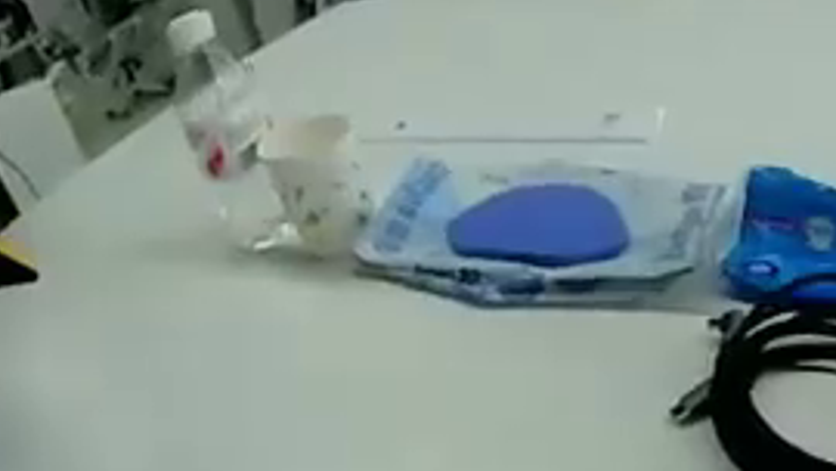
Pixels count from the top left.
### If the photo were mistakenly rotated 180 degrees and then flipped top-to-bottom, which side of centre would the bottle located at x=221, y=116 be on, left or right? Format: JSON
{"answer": "right"}

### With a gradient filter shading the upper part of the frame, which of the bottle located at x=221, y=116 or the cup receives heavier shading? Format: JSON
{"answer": "the bottle"}

